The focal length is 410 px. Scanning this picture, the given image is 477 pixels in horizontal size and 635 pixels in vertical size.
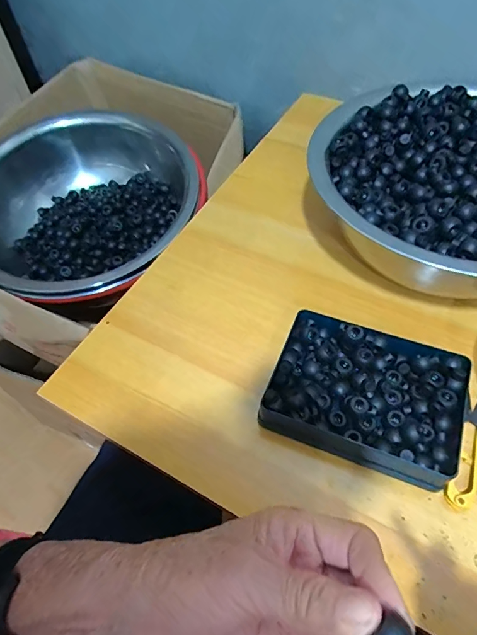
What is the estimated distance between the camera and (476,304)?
40.8cm

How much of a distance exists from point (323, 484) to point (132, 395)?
6.82 inches

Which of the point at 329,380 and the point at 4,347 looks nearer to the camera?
the point at 329,380

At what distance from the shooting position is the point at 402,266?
412 mm

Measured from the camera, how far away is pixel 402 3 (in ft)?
1.755

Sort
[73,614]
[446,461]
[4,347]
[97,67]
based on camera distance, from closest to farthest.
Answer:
[73,614] < [446,461] < [4,347] < [97,67]

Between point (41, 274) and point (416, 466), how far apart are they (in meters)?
0.497

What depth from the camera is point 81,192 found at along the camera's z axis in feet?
2.164

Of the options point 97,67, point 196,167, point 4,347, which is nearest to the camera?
point 196,167

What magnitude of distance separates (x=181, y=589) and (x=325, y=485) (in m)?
0.163

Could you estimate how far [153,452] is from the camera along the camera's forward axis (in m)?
0.323

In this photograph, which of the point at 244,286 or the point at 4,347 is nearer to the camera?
the point at 244,286

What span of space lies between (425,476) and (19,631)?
0.274 meters

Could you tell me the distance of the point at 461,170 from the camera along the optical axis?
0.400m

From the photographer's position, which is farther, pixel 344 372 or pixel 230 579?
pixel 344 372

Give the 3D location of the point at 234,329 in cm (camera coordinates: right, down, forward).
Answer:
(-0.4, 1.2, 40.2)

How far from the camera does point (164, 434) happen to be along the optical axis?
332 millimetres

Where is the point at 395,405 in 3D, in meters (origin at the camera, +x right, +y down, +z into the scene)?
(0.127, 0.072, 0.337)

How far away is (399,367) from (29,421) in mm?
743

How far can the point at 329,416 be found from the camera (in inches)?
12.97

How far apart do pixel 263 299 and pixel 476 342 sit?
0.199 meters

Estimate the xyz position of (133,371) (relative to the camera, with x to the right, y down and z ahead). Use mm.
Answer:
(-95, 49, 365)

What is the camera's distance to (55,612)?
19.7cm
